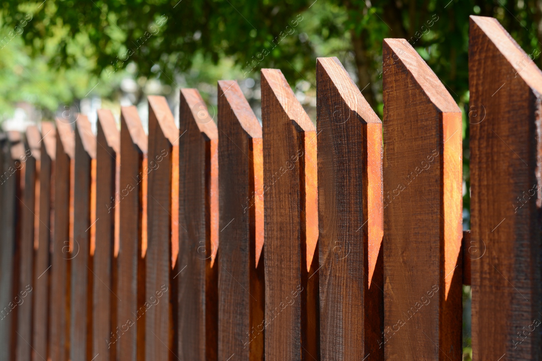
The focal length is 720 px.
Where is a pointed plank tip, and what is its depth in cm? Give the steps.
Pixel: (286, 97)
Opposite edges: (264, 68), (310, 131)
Size in the image = sqrt((310 - 264)^2 + (131 - 68)^2) = 78 px
Physical size: about 9.5 cm
Distance from the camera = focal length * physical size / size in the image = 720 * 9.5 / 78 = 87.7 cm
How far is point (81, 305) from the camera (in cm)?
123.8
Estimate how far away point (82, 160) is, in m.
1.261
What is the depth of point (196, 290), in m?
0.984
